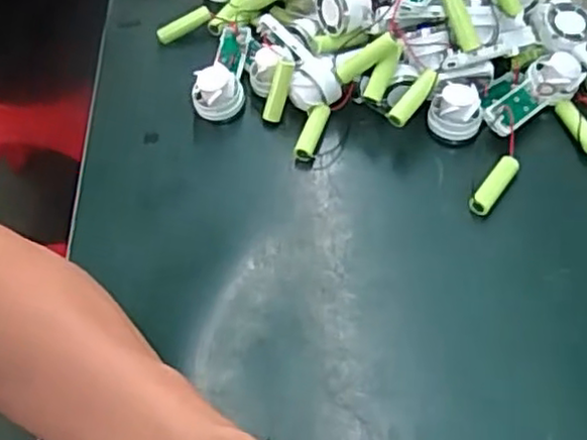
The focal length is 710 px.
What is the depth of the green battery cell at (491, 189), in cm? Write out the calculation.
Edge pixels: (514, 157), (474, 214)
True size ≈ 5.0 cm
Apparent size = √((514 − 474)² + (214 − 157)²) = 70 px
Depth = focal length × true size ÷ apparent size = 710 × 5.0 ÷ 70 = 50.7 cm
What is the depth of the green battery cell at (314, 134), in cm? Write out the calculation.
Edge pixels: (322, 103), (301, 162)
True size ≈ 4.8 cm
Apparent size = √((322 − 301)² + (162 − 103)²) = 63 px
Depth = focal length × true size ÷ apparent size = 710 × 4.8 ÷ 63 = 54.1 cm
